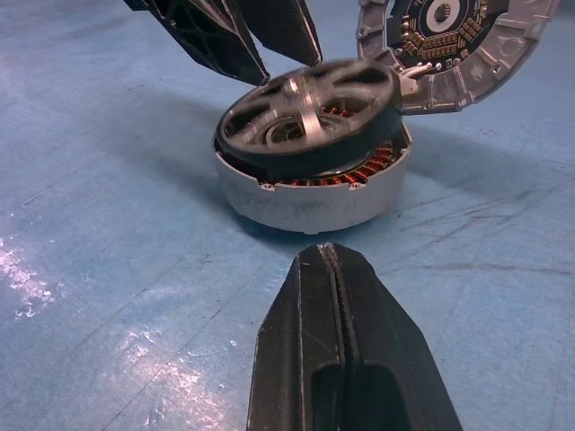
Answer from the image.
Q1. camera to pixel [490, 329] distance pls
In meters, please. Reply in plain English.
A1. The camera is separated from pixel [490, 329] by 0.132m.

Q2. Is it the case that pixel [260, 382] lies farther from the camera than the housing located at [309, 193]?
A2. No.

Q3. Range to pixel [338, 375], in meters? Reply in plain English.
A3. From where the picture was taken, pixel [338, 375] is about 0.061m away.

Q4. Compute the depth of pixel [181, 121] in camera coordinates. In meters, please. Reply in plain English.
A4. From where the picture was taken, pixel [181, 121] is about 0.258m away.

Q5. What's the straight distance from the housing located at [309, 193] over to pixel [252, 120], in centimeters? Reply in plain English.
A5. Straight-line distance, the housing located at [309, 193] to pixel [252, 120]: 5.6cm.

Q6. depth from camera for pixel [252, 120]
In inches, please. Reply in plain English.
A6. Pixel [252, 120] appears at a camera distance of 6.8in.

